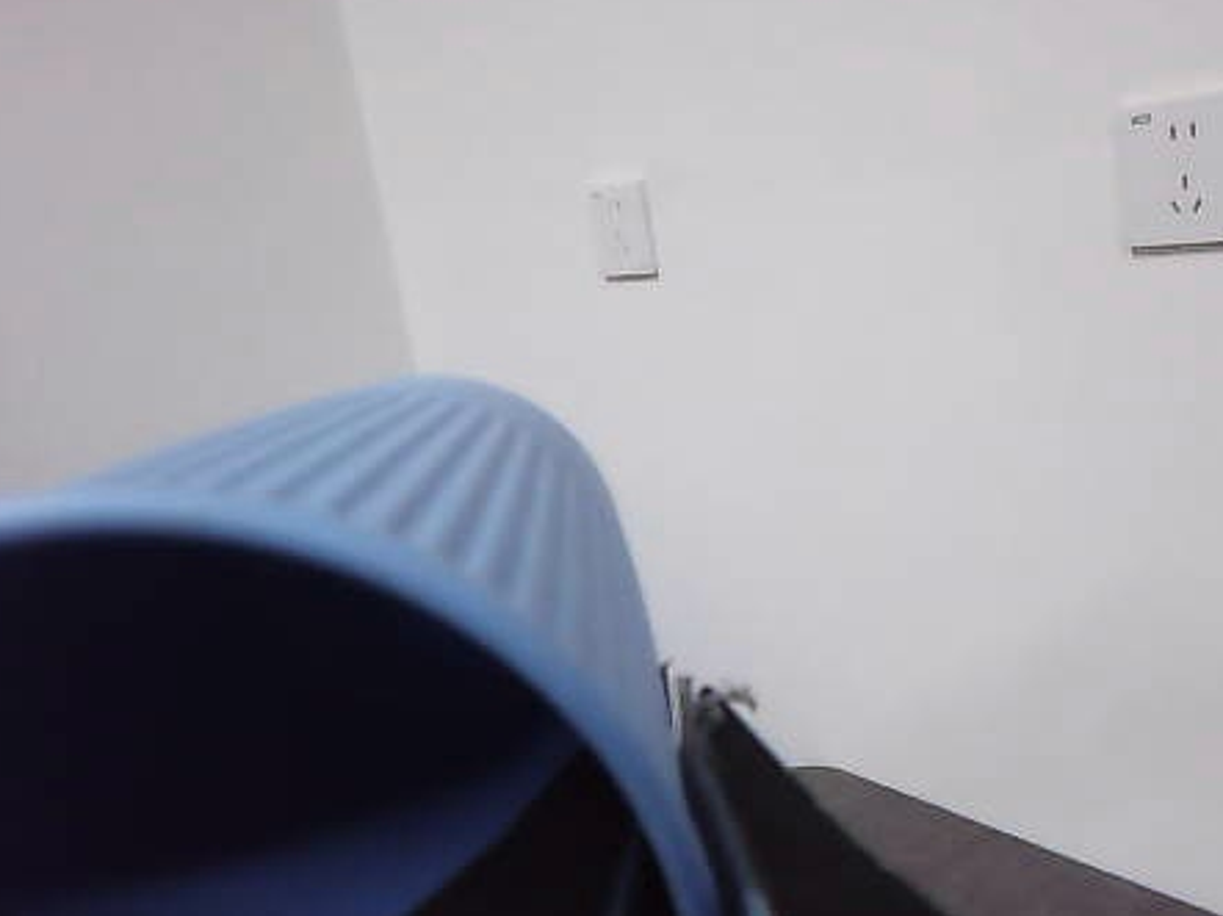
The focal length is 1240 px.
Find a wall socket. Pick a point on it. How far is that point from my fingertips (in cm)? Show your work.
Where the fingertips would meet: pixel (685, 726), depth ~ 13.4 cm
Wall socket: pixel (1188, 170), depth ~ 73.2 cm
Ahead = object depth - fingertip depth = 73.2 - 13.4 = 59.8 cm
Right of the fingertips ~ 29.3 cm
Down from the fingertips ~ -21.0 cm
Total distance = sqrt(ahead**2 + right**2 + down**2) = sqrt(59.8**2 + 29.3**2 + (-21.0)**2) = 69.8 cm
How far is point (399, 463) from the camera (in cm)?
11.6
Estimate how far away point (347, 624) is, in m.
0.182
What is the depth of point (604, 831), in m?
0.098
